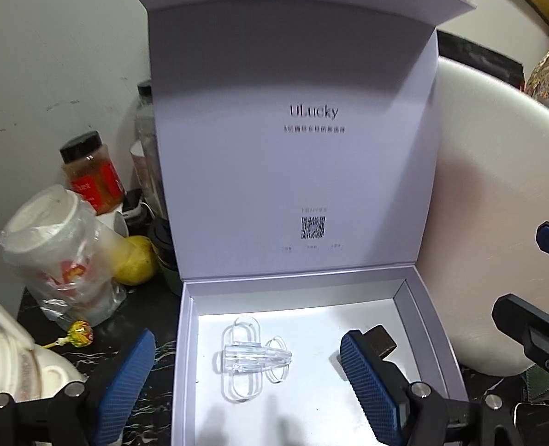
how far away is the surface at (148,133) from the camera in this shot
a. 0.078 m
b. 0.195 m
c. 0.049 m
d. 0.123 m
b. 0.195 m
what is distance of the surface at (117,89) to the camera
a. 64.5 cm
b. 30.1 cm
b. 30.1 cm
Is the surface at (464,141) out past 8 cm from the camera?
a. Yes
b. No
a. Yes
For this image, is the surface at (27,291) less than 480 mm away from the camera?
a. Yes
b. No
a. Yes
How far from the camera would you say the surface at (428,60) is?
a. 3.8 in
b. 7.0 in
b. 7.0 in
